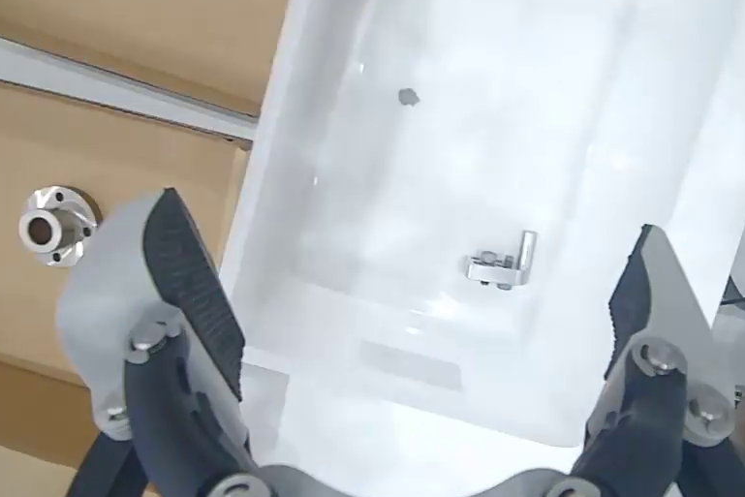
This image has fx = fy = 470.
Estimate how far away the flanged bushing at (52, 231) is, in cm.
34.2
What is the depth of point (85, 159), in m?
0.314
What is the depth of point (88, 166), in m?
0.315
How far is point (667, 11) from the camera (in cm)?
28.5
